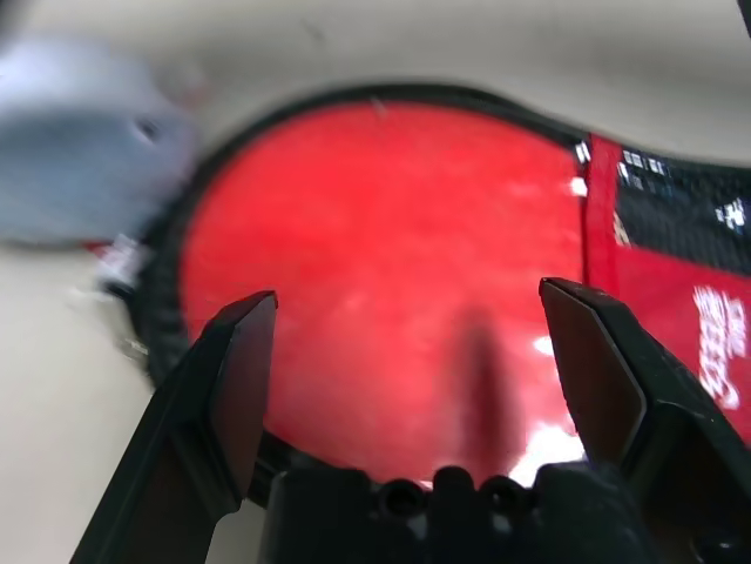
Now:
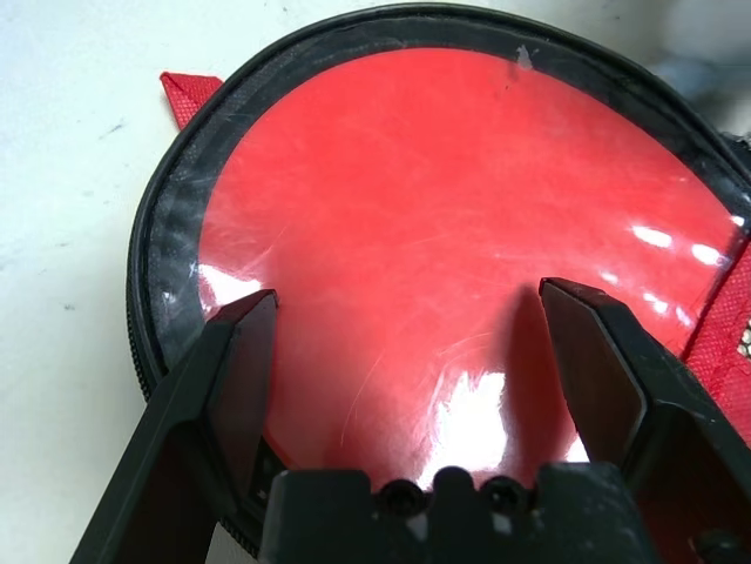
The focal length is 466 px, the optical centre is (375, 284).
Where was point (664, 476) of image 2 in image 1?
on the gripper
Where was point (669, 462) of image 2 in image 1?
on the gripper
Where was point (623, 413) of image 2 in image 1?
on the gripper
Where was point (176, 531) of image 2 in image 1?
on the gripper
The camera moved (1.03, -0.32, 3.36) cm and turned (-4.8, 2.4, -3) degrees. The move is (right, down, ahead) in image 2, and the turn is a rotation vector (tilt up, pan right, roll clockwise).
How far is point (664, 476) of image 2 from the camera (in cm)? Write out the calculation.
Match in image 1: it moves with the camera, so can't triangulate
Depth by eye ≈ 7.7 cm
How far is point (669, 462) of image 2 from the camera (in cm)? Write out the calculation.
Match in image 1: it moves with the camera, so can't triangulate
Depth by eye ≈ 7.5 cm
